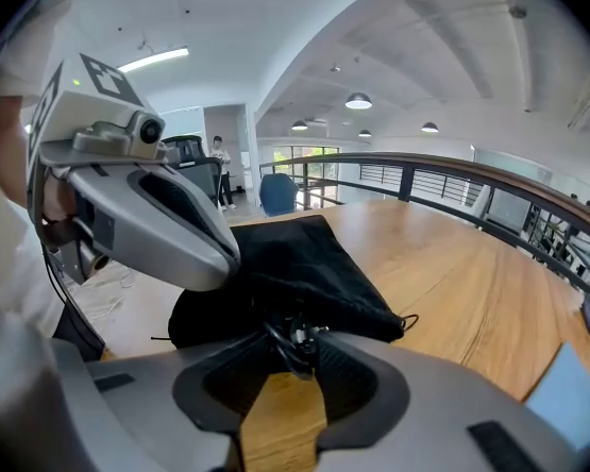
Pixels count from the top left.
Query: need distance the drawstring seen at (292, 340) to pixel (382, 116)
(Unit: metres) No need to be exact.
Result: That's roughly 6.9 meters.
Query: Can you tell me which is farther away, the drawstring seen at (292, 340) or pixel (230, 107)?
Result: Looks like pixel (230, 107).
Query: which one closer to camera, pixel (264, 327) or pixel (399, 302)?
Result: Pixel (264, 327) is the nearer one.
Query: Along the viewing direction, how far away is pixel (382, 116), in metres? No need to be exact.
Result: The camera is 4.6 meters from pixel (382, 116).
Query: Distance between pixel (230, 107) and pixel (349, 123) please
(Unit: metres) No need to be exact.
Result: Straight line: 3.9 meters.
